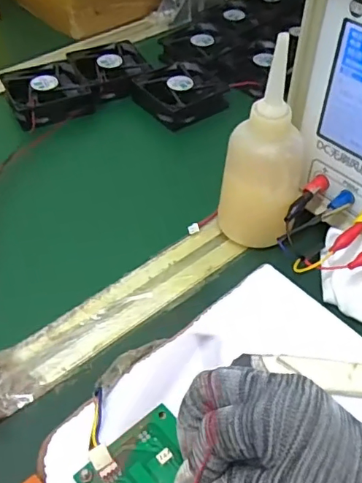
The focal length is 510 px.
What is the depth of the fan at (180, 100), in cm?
56.2
